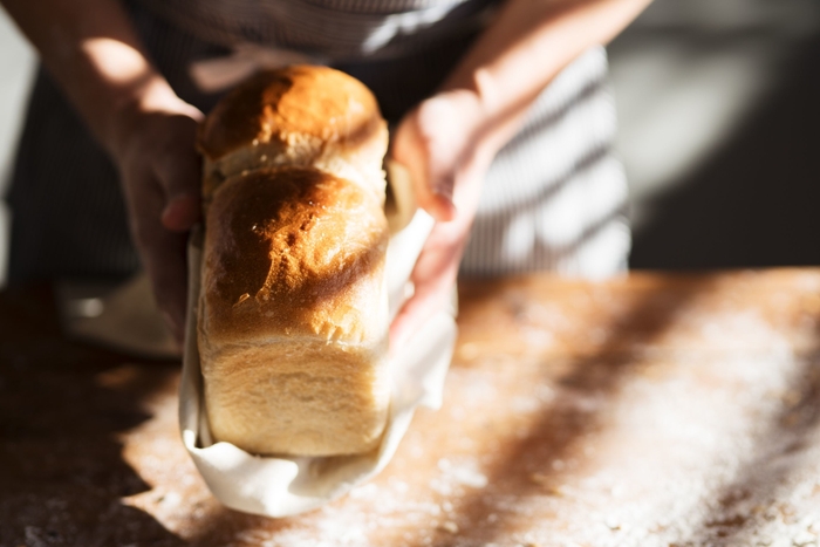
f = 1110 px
Would the golden brown bread crust near <295, 267> make it through a 4.6 centimeters-wide passage? Answer yes or no.
No.
Whats the length of the golden brown bread crust near <295, 267>
~22.0 centimeters.
Looking at this photo, what's the depth of the golden brown bread crust near <295, 267>?
~59.6 centimeters.
